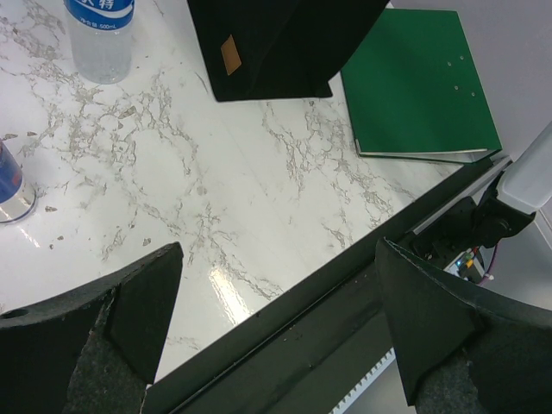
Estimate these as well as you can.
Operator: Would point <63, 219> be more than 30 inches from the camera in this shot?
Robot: No
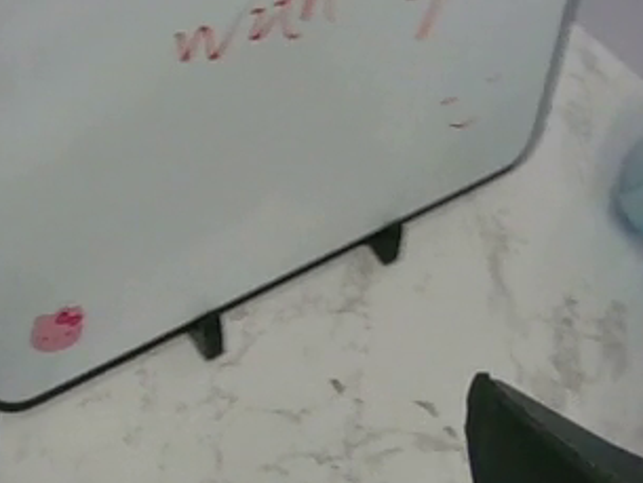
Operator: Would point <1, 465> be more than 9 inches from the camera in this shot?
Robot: Yes
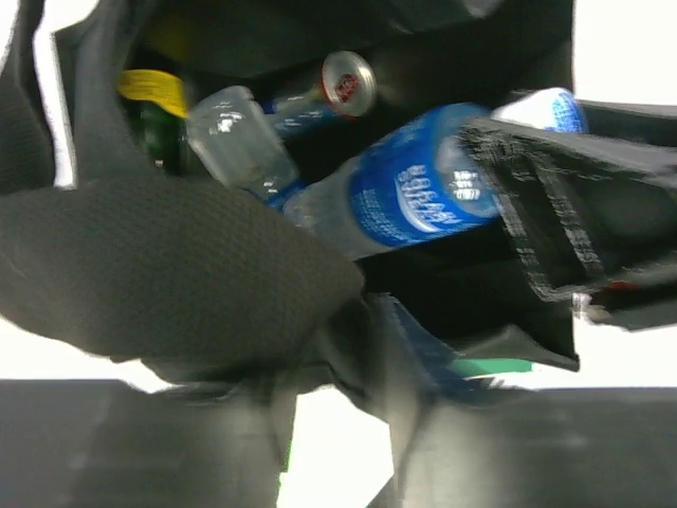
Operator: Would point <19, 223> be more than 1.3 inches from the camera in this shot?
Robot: Yes
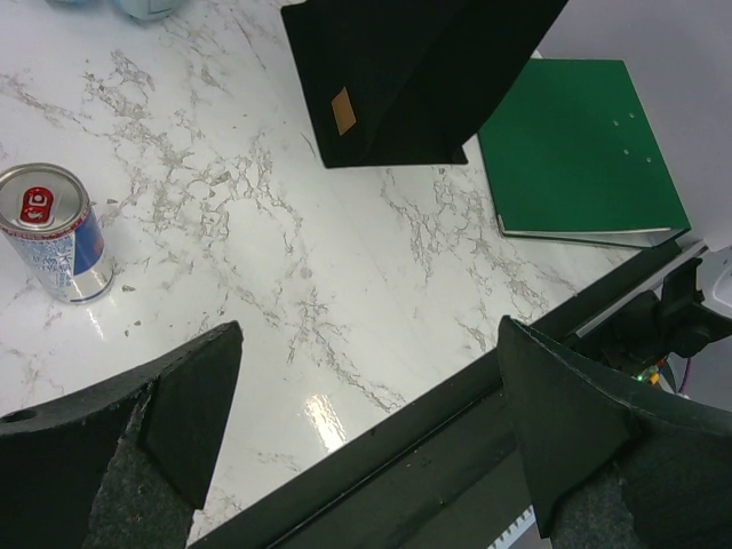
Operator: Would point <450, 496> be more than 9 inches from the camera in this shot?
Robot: Yes
